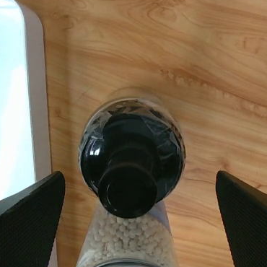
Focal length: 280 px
the white tray at 34,74 offset left or right (inches) ... left: 3.2
the black-capped jar at 132,159 distance (gripper tips) (inches) ... 1.3
end effector to the white tray at 34,74 axial (inches) ... 3.6
